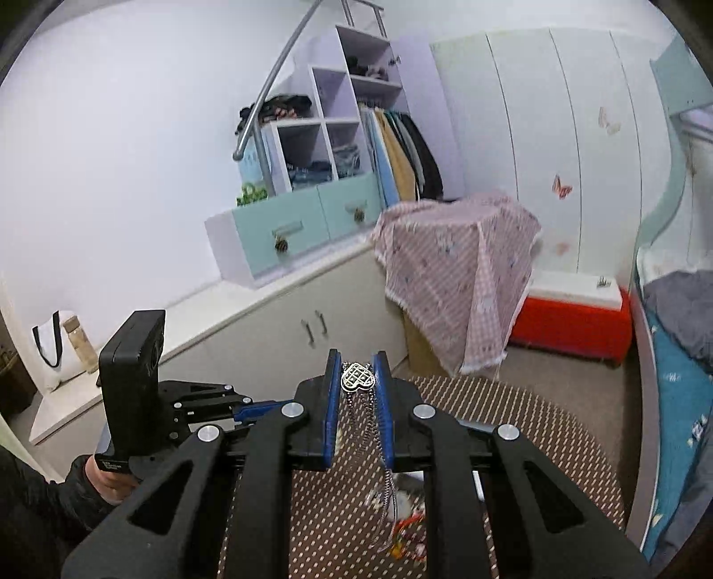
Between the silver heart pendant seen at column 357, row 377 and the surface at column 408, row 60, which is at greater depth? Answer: The surface at column 408, row 60
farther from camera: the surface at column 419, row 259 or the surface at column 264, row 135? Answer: The surface at column 419, row 259
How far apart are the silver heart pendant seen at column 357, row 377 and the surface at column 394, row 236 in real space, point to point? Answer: 109.7 centimetres
